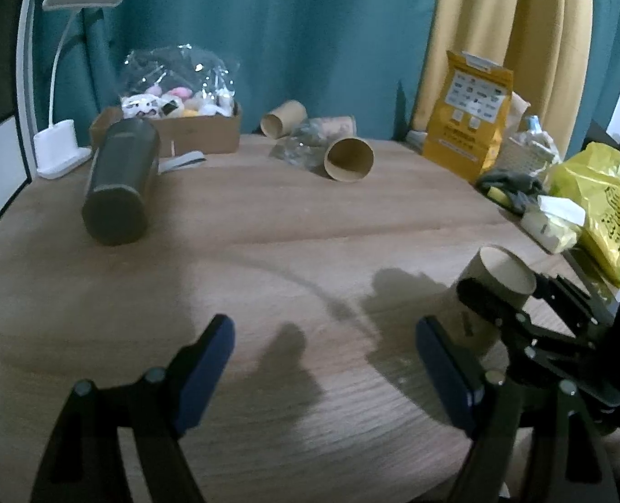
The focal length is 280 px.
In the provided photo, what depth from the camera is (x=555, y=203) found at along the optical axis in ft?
1.097

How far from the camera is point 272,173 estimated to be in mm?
394

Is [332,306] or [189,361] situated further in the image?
[332,306]

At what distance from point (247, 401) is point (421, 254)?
23.7 cm

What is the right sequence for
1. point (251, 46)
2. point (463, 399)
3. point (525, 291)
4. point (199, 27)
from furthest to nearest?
point (251, 46) > point (199, 27) > point (525, 291) > point (463, 399)

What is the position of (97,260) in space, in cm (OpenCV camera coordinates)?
(-20.6, 0.9, 21.3)

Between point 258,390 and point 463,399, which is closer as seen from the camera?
point 463,399

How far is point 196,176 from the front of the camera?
0.356 metres

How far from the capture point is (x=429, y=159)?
1.864ft

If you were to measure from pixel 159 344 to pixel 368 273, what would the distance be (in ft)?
0.636

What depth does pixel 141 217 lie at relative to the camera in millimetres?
226

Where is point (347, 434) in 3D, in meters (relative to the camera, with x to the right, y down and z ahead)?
(0.022, 0.114, 0.146)

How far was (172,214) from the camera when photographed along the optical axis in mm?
286

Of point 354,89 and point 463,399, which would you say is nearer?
point 463,399

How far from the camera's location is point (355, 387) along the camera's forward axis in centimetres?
17.3

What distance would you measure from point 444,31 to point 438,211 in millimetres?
494

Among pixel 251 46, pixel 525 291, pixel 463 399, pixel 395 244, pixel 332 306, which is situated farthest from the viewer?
pixel 251 46

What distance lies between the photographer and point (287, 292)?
0.757 ft

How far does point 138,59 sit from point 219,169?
267mm

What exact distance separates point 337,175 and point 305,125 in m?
0.101

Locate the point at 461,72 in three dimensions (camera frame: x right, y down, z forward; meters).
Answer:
(0.312, -0.375, 0.432)

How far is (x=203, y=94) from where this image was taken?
0.399 m

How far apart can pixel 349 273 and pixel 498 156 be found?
542 mm
